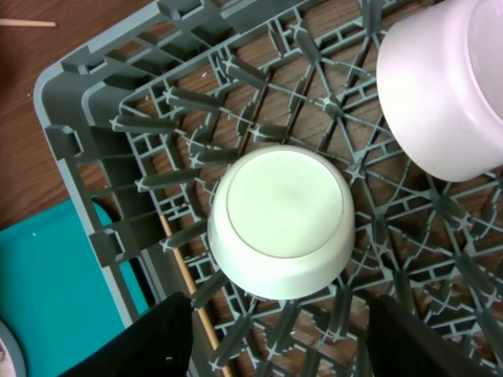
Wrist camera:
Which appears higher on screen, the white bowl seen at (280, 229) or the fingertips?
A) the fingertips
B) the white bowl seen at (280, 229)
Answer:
B)
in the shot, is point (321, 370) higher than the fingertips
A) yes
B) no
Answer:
B)
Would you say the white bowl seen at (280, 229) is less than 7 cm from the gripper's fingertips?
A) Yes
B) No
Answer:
B)
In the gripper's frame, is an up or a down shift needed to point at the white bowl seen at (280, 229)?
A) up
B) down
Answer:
B)
